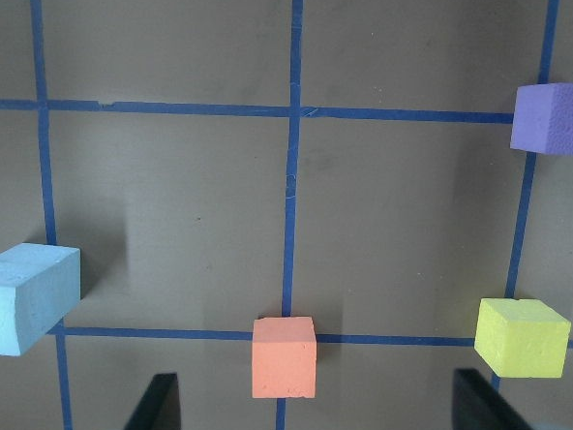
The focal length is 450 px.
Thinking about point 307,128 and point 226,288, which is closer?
point 307,128

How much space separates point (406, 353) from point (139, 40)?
42.1cm

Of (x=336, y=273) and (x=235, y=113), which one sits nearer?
(x=235, y=113)

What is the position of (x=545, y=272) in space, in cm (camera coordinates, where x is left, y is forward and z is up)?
(-27.2, 47.6, -6.1)

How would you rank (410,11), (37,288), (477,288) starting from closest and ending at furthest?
1. (37,288)
2. (410,11)
3. (477,288)

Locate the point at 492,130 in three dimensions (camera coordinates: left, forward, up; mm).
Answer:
(-201, 443, 83)

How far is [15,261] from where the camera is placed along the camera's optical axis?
409 mm

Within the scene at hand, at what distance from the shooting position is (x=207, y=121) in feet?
1.439

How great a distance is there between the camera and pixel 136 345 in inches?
19.27

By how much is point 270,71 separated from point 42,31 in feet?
0.714

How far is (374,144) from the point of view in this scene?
17.52 inches

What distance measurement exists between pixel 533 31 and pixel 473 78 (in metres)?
0.068

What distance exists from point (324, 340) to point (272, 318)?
63 mm

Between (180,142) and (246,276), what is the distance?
152 mm

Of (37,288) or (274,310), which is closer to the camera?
(37,288)

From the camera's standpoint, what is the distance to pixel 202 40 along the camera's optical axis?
16.63 inches

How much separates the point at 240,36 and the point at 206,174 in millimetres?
135

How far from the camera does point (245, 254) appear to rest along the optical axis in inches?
18.43

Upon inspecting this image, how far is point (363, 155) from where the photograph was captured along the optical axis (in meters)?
0.447

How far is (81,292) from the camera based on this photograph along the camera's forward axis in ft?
1.561

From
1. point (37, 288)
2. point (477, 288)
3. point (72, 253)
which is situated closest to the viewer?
point (37, 288)

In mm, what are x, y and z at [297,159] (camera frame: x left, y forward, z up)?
(-11, 447, 55)

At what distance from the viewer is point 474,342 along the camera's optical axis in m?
0.492
